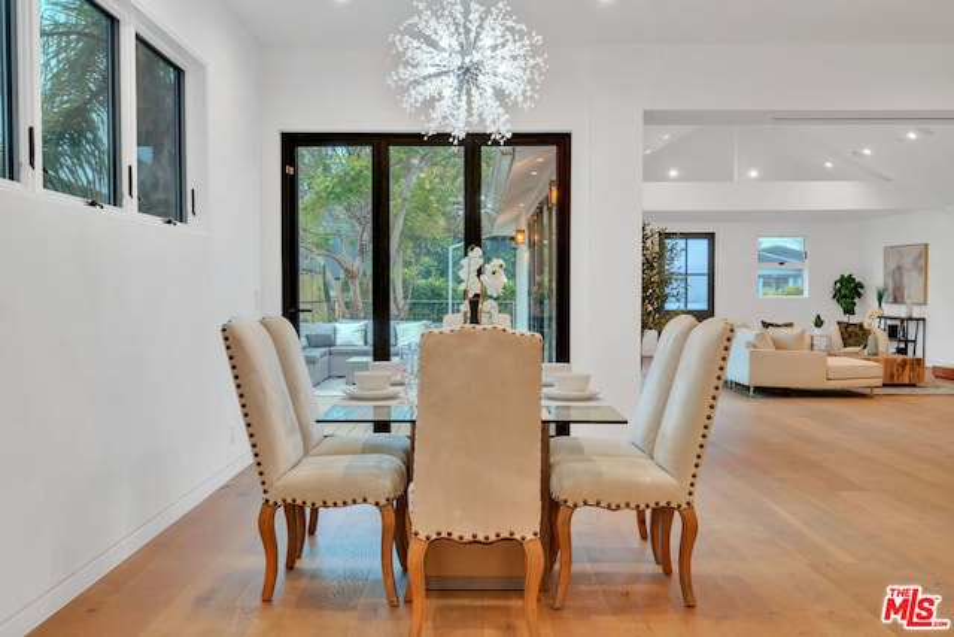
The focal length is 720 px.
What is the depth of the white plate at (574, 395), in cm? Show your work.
Endpoints: (543, 394), (598, 395)
True span ≈ 22.9 cm
Span in the image = √((598 − 543)² + (395 − 394)²) = 55 px
Distance from the camera = focal length × true span ÷ span in the image = 720 × 22.9 ÷ 55 = 299.8 cm
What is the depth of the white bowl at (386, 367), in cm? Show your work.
Endpoints: (369, 369), (402, 369)
True span ≈ 17.1 cm
Span in the image = 402 − 369 = 33 px
Distance from the camera = focal length × true span ÷ span in the image = 720 × 17.1 ÷ 33 = 373.1 cm
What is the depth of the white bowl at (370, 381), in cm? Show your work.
Endpoints: (354, 381), (390, 381)
True span ≈ 15.1 cm
Span in the image = 390 − 354 = 36 px
Distance from the camera = focal length × true span ÷ span in the image = 720 × 15.1 ÷ 36 = 302.0 cm
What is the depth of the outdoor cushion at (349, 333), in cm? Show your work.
Endpoints: (335, 332), (368, 332)
True span ≈ 26.0 cm
Span in the image = 368 − 335 = 33 px
Distance from the camera = focal length × true span ÷ span in the image = 720 × 26.0 ÷ 33 = 567.3 cm
